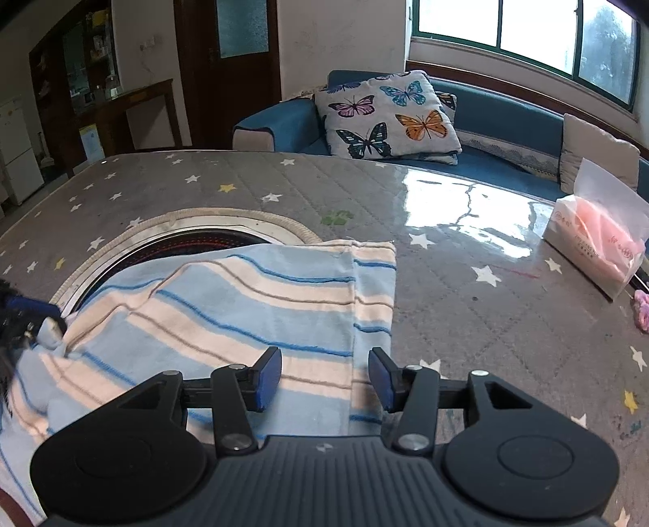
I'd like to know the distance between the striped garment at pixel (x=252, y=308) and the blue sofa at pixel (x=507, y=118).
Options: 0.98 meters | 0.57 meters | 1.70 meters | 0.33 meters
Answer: 1.70 meters
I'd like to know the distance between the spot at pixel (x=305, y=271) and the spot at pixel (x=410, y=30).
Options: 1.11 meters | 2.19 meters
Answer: 2.19 meters
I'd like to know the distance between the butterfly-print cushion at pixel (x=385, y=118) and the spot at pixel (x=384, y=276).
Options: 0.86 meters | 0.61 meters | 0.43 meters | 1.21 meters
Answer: 1.21 meters
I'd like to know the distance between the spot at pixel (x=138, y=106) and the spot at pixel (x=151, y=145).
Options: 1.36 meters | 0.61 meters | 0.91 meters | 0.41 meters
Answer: 0.41 meters
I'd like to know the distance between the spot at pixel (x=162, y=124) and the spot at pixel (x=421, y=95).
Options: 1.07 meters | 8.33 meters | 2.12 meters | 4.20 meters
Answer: 2.12 meters
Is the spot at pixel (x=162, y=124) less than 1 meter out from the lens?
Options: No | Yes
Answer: No
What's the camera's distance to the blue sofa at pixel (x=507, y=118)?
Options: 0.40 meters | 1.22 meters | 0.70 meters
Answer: 1.22 meters
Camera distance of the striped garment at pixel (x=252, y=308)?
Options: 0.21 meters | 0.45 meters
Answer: 0.21 meters
